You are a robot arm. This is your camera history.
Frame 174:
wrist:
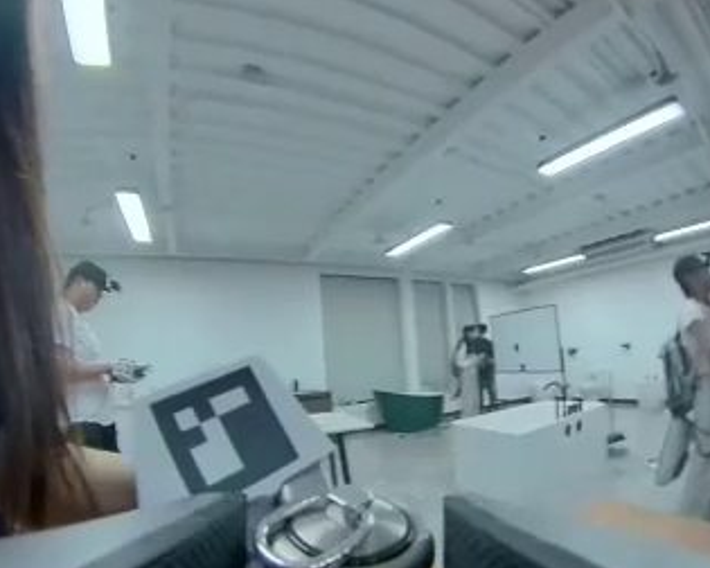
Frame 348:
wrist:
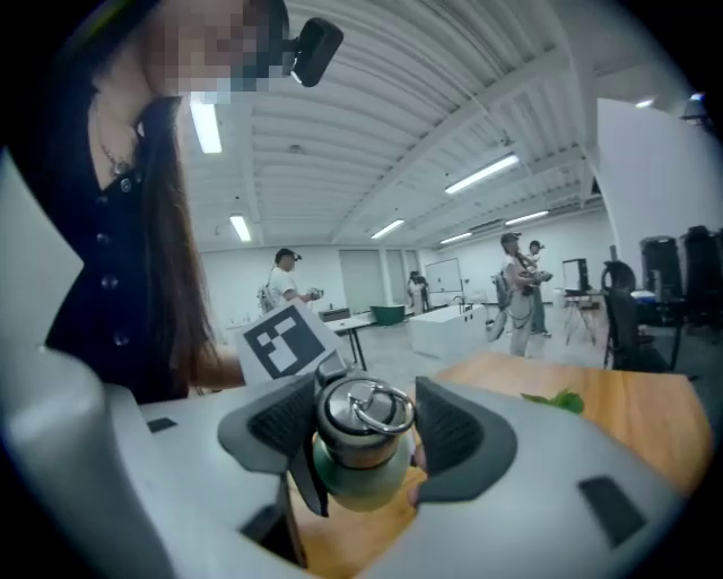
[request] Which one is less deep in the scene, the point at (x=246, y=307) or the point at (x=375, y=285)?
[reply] the point at (x=246, y=307)
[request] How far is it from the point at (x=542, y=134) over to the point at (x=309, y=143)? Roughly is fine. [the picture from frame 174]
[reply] 2.0 m
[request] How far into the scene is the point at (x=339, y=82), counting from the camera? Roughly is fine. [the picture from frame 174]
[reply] 2.1 m
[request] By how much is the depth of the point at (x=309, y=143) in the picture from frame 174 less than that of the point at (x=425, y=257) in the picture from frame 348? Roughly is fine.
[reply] 2.8 m
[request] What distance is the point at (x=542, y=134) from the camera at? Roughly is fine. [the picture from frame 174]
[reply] 2.7 m
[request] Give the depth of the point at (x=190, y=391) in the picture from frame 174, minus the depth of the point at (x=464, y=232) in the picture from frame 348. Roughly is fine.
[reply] -4.5 m
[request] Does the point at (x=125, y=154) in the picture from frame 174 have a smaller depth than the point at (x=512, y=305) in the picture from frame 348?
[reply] no
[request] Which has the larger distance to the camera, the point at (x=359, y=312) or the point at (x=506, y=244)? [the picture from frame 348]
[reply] the point at (x=359, y=312)
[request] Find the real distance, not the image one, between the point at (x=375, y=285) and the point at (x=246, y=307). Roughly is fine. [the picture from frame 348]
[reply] 3.6 m
